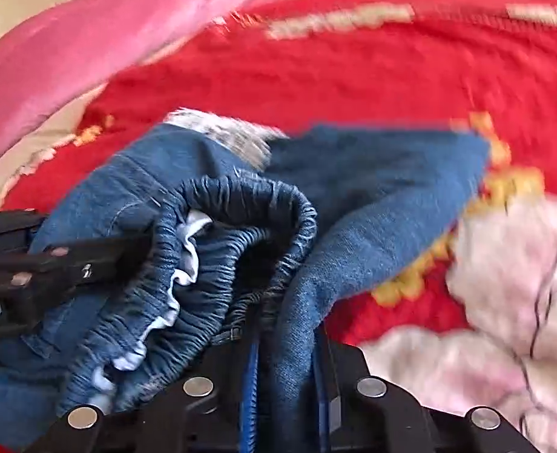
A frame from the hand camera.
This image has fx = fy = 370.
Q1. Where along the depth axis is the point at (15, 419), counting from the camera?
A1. Estimated at 107mm.

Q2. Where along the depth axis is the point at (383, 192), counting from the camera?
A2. Estimated at 133mm.

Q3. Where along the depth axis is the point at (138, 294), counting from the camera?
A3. Estimated at 109mm.

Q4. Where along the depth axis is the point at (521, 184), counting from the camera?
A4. Estimated at 152mm.

